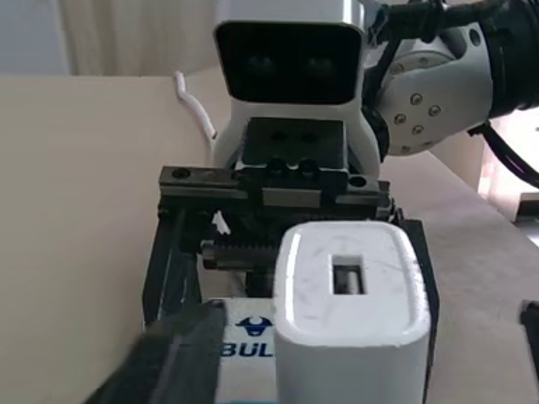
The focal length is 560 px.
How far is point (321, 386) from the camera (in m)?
0.091
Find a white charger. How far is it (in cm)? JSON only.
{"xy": [352, 382], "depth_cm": 9.1}
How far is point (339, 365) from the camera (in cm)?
8.9
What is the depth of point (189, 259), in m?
0.178
